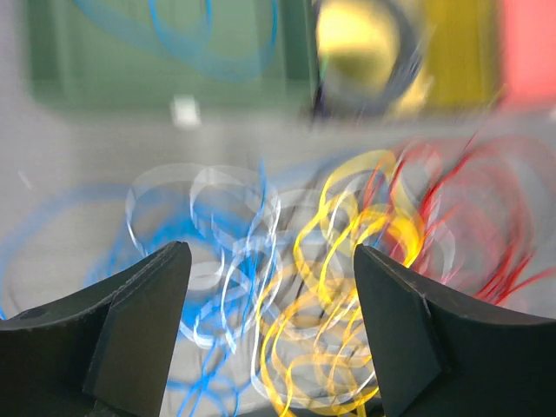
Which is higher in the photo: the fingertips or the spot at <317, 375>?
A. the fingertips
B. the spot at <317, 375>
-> A.
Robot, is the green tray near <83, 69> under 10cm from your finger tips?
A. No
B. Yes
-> A.
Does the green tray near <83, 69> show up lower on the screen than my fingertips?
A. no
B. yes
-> A.
